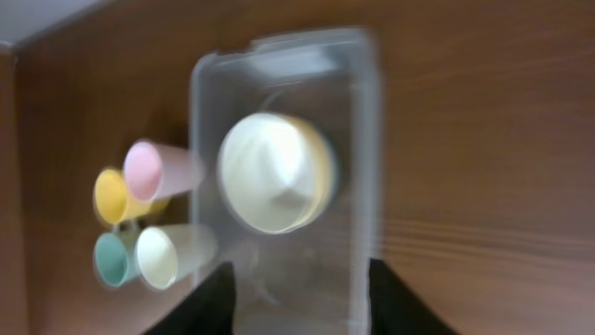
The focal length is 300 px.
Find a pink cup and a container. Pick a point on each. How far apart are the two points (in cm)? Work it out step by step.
Pink cup: at (164, 172), depth ≈ 37.2 cm
Container: at (304, 74), depth ≈ 34.8 cm
Difference in the image plane ≈ 20.7 cm
Depth difference = 37.2 - 34.8 = 2.4 cm
Straight-line distance = √(difference in the image plane² + depth difference²) = √(20.7² + 2.4²) = 20.8 cm
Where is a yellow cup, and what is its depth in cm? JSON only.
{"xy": [118, 207], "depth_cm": 44.5}
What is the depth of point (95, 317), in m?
0.606
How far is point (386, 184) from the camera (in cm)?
32.3
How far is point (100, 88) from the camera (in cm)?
58.1
